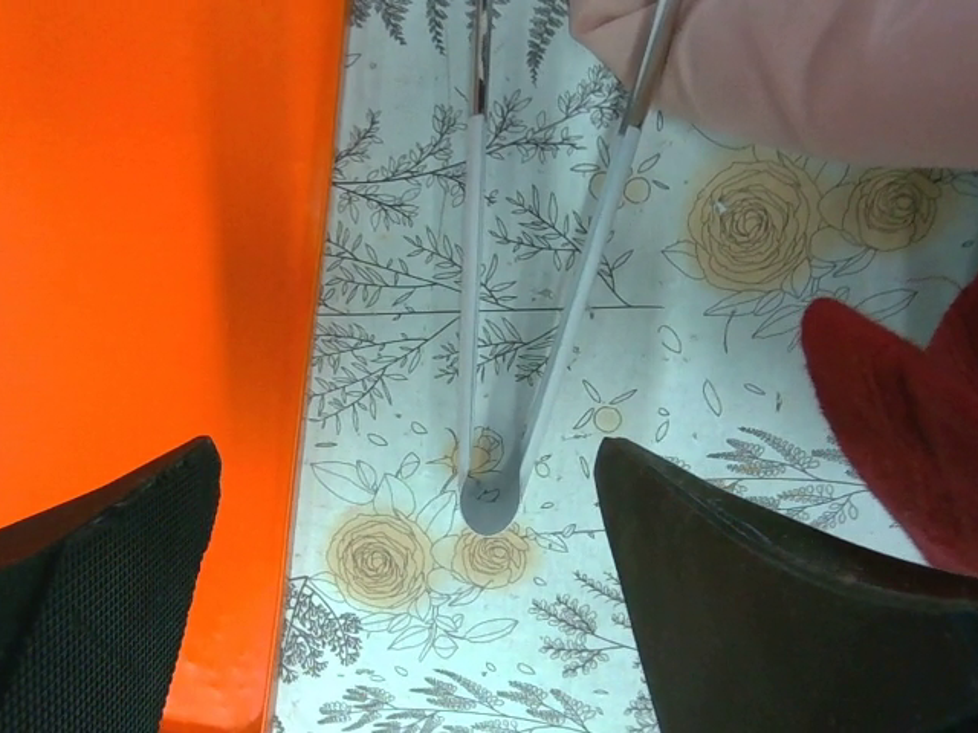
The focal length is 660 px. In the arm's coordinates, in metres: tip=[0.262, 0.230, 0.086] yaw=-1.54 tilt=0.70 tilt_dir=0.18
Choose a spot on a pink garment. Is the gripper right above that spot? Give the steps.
Pink garment: pixel (868, 83)
Where the gripper would land: (442, 382)
Gap right in the picture ≈ 0.091 m
Gap up in the picture ≈ 0.078 m
Picture right, in the arm's axes = (cos(yaw), sin(yaw)) = (cos(-1.54), sin(-1.54)) = (0.031, -1.000)
Picture up, in the arm's axes = (-sin(yaw), cos(yaw)) = (1.000, 0.031)
Move = gap right * picture right + gap up * picture up = 0.091 * (0.031, -1.000) + 0.078 * (1.000, 0.031) = (0.081, -0.089) m
Target = tip + move = (0.262, 0.230) + (0.081, -0.089) = (0.343, 0.141) m
Distance to move = sqrt(0.081^2 + (-0.089)^2) = 0.120 m
Lined up (within 0.02 m)? 0.120 >= 0.02, so no
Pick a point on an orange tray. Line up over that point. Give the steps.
Orange tray: pixel (45, 164)
Where the gripper would land: (442, 382)
Gap right in the picture ≈ -0.140 m
Gap up in the picture ≈ 0.076 m
Picture right, in the arm's axes = (cos(yaw), sin(yaw)) = (cos(-1.54), sin(-1.54)) = (0.031, -1.000)
Picture up, in the arm's axes = (-sin(yaw), cos(yaw)) = (1.000, 0.031)
Move = gap right * picture right + gap up * picture up = -0.140 * (0.031, -1.000) + 0.076 * (1.000, 0.031) = (0.072, 0.142) m
Target = tip + move = (0.262, 0.230) + (0.072, 0.142) = (0.334, 0.372) m
Distance to move = sqrt(0.072^2 + 0.142^2) = 0.159 m
Lined up before the move (within 0.02 m)? 0.159 >= 0.02, so no
